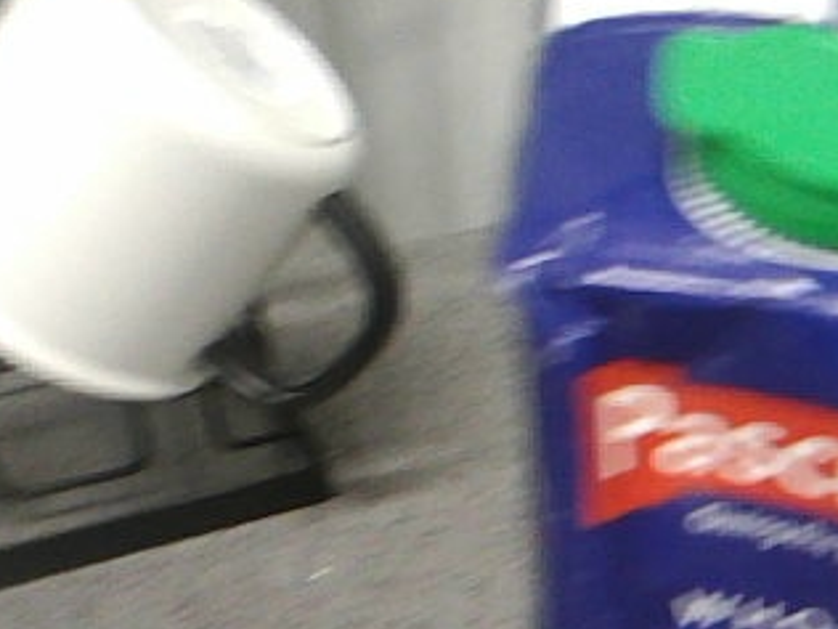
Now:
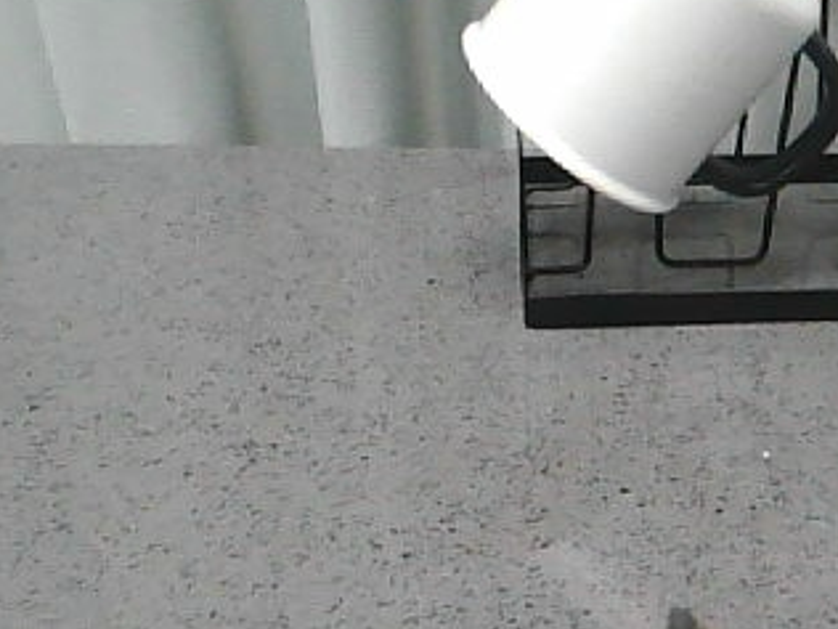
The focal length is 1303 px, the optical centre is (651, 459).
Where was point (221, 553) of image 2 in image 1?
out of view
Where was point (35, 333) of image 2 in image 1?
out of view
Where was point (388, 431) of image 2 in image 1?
out of view
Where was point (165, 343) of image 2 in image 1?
out of view
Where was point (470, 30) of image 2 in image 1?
out of view
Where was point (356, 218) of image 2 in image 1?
out of view
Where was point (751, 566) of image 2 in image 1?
out of view
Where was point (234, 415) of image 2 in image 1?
out of view
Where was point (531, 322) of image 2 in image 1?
out of view
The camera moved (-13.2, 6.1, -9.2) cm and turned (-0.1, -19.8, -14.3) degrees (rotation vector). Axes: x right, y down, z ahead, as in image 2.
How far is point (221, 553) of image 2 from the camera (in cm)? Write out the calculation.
Same point in image 1: out of view, so can't triangulate
Depth ≈ 39.1 cm
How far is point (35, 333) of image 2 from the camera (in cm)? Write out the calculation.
Same point in image 1: out of view, so can't triangulate
Depth ≈ 48.9 cm
